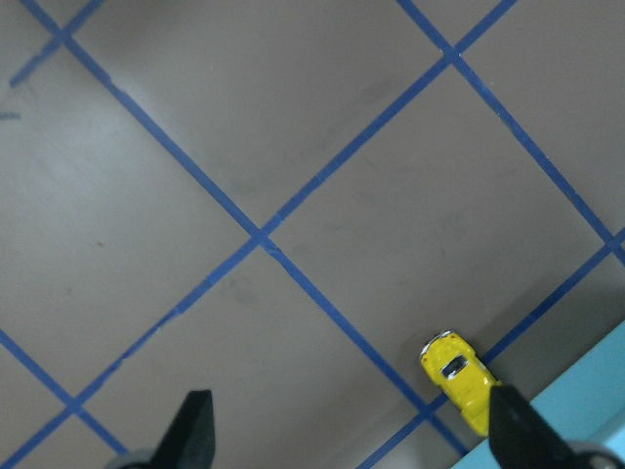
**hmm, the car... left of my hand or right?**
right

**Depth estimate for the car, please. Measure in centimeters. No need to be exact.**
41 cm

